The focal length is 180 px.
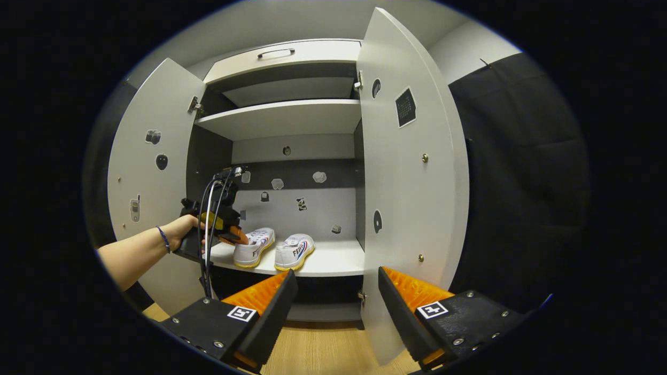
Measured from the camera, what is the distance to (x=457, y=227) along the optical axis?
0.305 ft

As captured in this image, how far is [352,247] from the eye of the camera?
48.0 cm

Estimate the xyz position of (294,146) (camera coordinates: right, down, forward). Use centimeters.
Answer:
(-13.5, -16.3, 56.8)

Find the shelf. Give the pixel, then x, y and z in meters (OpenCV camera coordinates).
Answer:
(333, 258), at (0.000, 0.209, 0.408)

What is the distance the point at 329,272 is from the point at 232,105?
70.0 centimetres

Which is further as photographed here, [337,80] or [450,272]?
[337,80]

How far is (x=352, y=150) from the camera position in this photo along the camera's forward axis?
580mm

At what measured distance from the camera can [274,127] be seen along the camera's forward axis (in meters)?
0.469

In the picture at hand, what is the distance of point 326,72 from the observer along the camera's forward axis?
38.6cm

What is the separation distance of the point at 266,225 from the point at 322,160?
0.330 m

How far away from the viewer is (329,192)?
57.7 cm

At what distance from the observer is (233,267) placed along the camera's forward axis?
1.084ft

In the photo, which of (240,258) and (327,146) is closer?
(240,258)

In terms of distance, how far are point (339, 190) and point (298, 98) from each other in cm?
41.2

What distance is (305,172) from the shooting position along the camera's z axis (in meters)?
0.573

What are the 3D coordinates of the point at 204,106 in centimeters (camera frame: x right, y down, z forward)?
(-38.7, -28.1, 34.7)

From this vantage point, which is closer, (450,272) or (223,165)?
(450,272)

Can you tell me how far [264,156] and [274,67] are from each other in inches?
13.74
